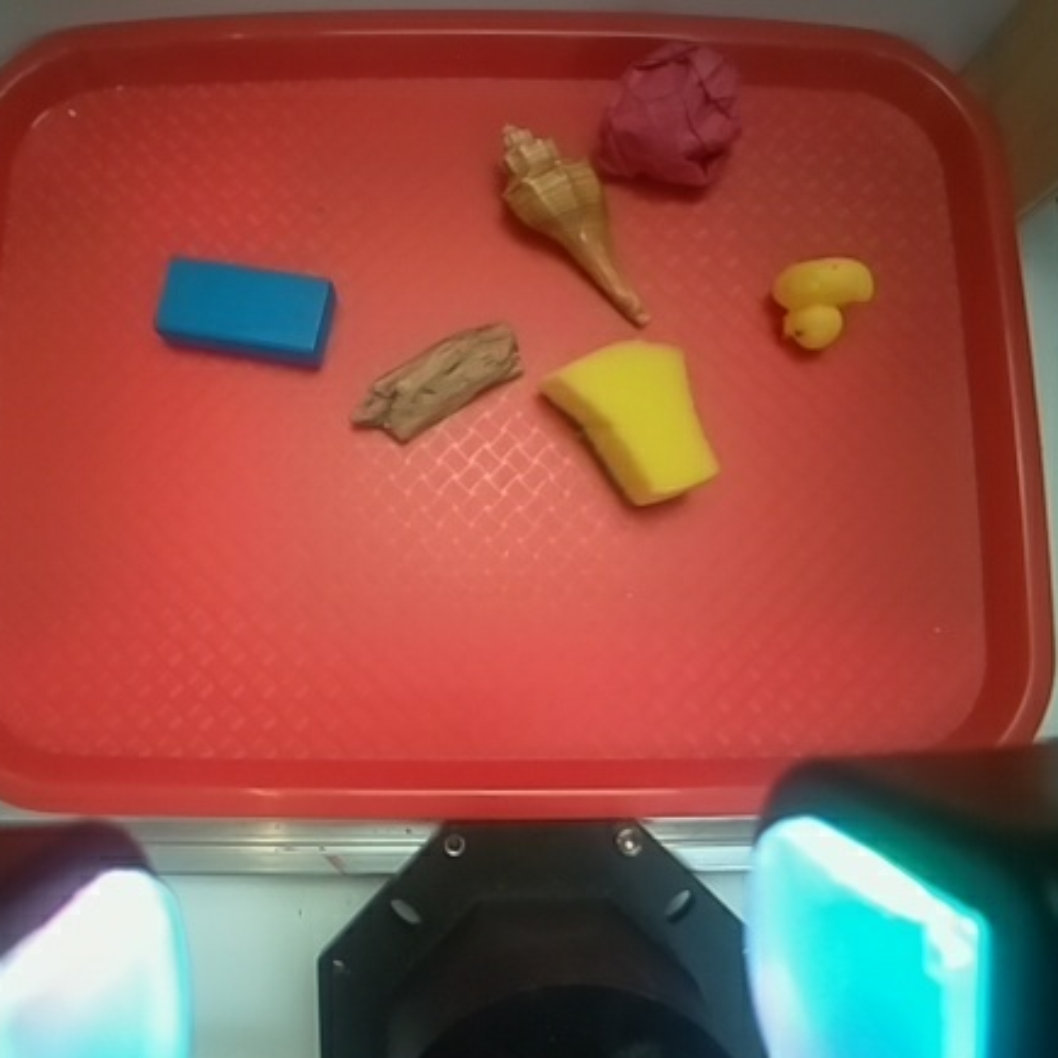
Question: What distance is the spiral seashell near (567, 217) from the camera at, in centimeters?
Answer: Estimated at 28 centimeters.

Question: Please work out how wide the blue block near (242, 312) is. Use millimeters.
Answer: Maybe 32 millimeters.

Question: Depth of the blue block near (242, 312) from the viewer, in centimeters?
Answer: Approximately 29 centimeters.

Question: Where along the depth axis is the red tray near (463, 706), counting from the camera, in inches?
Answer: Roughly 11 inches from the viewpoint.

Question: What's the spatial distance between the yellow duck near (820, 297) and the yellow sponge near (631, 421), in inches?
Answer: Just about 3 inches.

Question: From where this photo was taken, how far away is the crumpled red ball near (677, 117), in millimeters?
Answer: I'd estimate 274 millimeters.

